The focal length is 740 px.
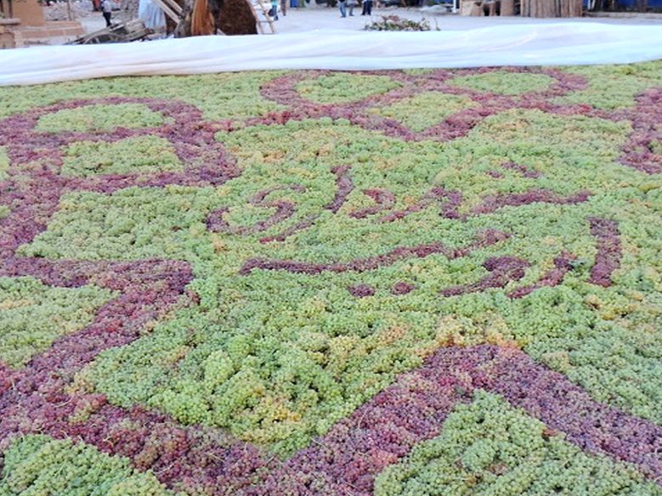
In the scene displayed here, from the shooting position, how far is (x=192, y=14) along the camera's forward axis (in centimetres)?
1150

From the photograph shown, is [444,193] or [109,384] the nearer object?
[109,384]

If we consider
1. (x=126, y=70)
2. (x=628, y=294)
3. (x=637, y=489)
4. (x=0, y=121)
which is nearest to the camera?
(x=637, y=489)

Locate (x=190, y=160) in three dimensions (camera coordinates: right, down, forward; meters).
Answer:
(-1.05, -0.66, 5.65)

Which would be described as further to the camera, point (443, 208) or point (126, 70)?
point (126, 70)

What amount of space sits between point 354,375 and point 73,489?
1.03m

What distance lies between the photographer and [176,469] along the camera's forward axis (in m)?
2.33

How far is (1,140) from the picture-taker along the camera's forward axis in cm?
633

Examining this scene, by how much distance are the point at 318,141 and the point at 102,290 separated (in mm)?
2731

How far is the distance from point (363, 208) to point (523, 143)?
1.69 metres

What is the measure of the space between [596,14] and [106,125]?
23703mm

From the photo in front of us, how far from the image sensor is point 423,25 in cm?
1508

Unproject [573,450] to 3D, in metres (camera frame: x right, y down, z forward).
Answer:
(0.76, 0.64, 2.29)

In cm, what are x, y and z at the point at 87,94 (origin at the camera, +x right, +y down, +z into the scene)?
(-250, -157, 779)

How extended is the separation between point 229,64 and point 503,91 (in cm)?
326

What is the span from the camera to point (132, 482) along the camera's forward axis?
2239 millimetres

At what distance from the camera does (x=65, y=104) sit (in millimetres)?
7421

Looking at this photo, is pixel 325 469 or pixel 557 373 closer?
pixel 325 469

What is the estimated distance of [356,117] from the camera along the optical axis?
21.4 ft

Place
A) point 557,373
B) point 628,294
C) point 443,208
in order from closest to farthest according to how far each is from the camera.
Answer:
point 557,373
point 628,294
point 443,208

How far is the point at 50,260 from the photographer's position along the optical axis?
13.1ft

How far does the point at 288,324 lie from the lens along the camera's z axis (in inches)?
122

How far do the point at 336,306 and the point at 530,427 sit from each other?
1.12m
